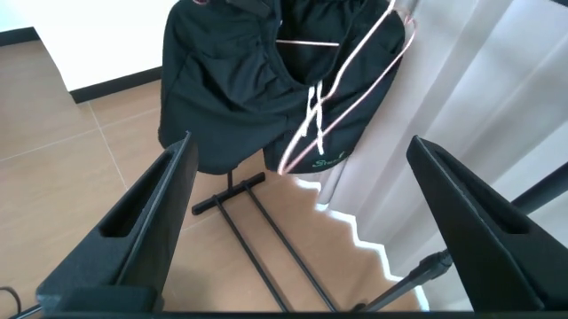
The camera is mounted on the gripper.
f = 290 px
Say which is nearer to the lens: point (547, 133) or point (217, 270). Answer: point (547, 133)
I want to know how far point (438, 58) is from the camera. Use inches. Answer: 29.8
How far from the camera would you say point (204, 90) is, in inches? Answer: 22.9
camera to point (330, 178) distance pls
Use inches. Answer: 50.9
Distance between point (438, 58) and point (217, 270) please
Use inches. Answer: 44.4
